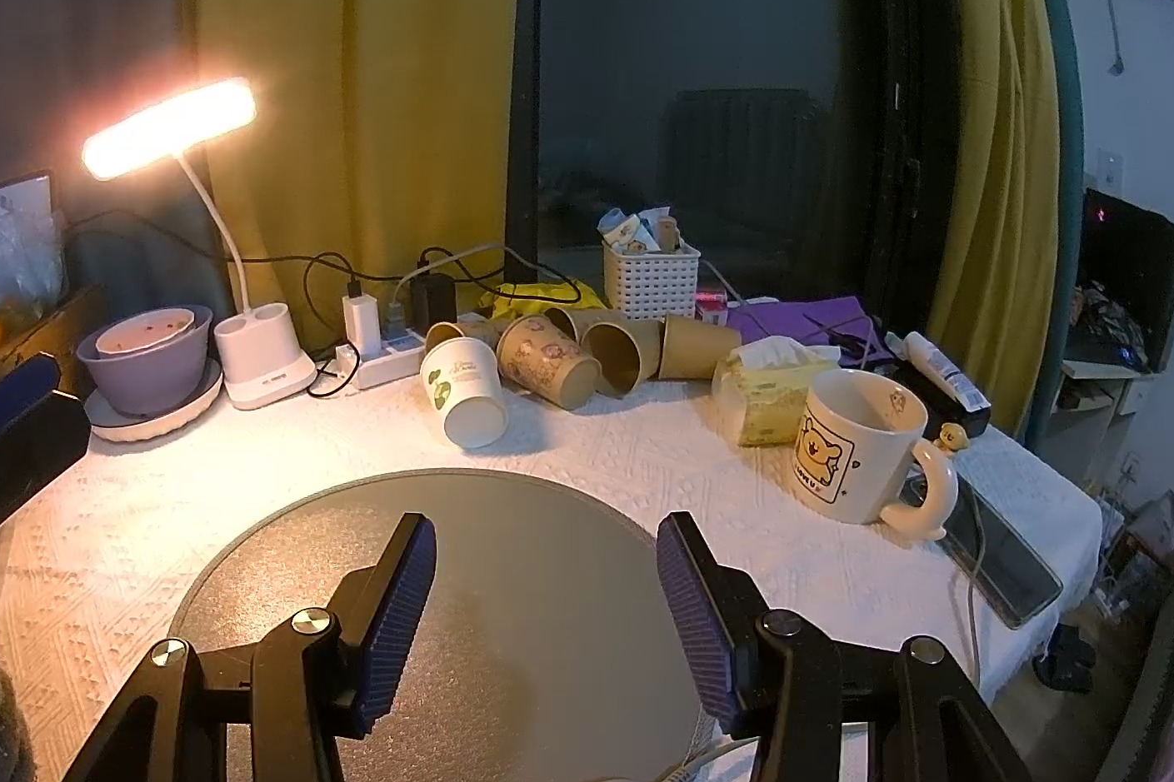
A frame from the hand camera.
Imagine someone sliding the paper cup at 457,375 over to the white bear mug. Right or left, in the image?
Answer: right
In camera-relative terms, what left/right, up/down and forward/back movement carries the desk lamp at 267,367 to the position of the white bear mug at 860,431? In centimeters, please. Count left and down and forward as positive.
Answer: [-51.2, 5.2, -21.1]
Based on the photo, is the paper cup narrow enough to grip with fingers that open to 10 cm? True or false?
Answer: true
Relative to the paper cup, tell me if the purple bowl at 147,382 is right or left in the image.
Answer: left
